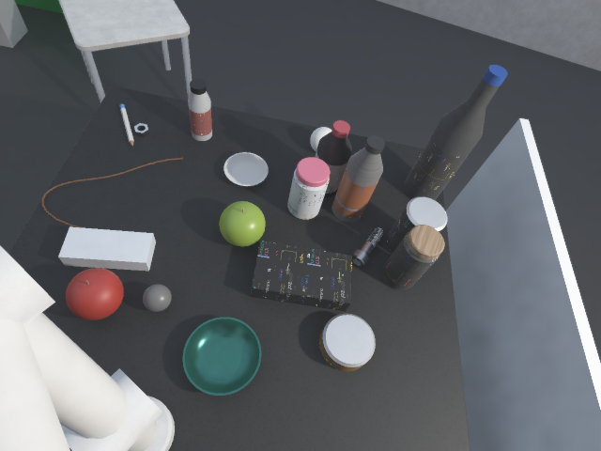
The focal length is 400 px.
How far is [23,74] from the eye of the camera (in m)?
1.981

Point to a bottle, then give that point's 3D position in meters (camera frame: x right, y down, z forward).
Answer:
[453, 139], at (0.265, -0.149, 0.686)

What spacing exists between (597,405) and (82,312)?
2.362 feet

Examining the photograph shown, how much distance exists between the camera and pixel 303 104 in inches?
85.51

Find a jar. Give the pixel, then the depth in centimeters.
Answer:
(308, 188), 68.7 centimeters

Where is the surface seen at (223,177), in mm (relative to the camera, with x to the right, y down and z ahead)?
(-156, -97, 797)

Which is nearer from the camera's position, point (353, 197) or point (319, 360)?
point (319, 360)

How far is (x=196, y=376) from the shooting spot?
577mm

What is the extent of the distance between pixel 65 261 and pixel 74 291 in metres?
0.102

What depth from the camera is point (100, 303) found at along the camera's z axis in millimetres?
566

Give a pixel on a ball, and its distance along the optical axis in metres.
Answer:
(157, 298), 0.602 metres

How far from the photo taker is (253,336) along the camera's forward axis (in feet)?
2.007

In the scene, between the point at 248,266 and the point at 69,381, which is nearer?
the point at 69,381

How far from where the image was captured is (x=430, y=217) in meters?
0.678

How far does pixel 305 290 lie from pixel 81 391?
0.379 metres

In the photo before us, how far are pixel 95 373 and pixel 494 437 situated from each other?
0.714 metres

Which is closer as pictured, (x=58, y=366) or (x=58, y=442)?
(x=58, y=442)

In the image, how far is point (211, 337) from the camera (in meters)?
0.617

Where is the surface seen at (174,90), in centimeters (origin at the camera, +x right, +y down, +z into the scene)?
(-66.4, -70.9, 208.0)

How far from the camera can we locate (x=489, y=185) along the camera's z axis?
0.915 m
